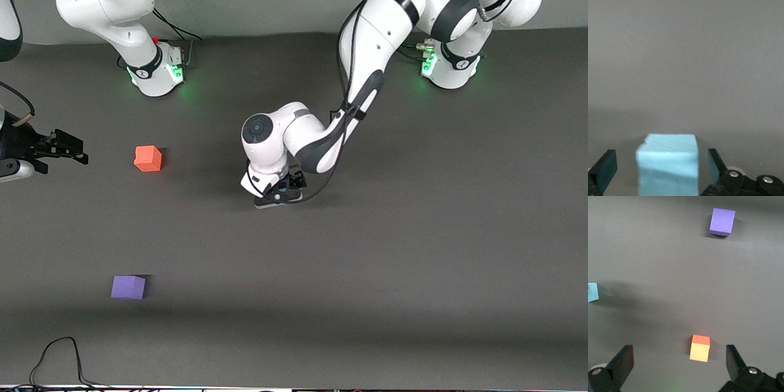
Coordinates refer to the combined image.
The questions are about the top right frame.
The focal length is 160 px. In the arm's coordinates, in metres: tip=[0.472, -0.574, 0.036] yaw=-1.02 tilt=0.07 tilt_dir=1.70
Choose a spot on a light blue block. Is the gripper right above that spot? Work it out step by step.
Light blue block: pixel (668, 163)
Going straight down, the gripper lands at: (662, 159)
Offset right in the image ≈ 0.007 m
Offset up in the image ≈ -0.001 m
Image right, in the arm's axes = (cos(yaw), sin(yaw)) = (cos(-1.02), sin(-1.02)) = (0.523, -0.852)
Image up, in the arm's axes = (-sin(yaw), cos(yaw)) = (0.852, 0.523)
Move = offset right × image right + offset up × image up = 0.007 × (0.523, -0.852) + (-0.001) × (0.852, 0.523) = (0.003, -0.006) m
Goal = tip + move = (0.472, -0.574) + (0.003, -0.006) = (0.475, -0.580) m
Length of the move = √(0.003² + (-0.006)²) = 0.007 m
Lined up (within 0.02 m)? 0.007 < 0.02, so yes
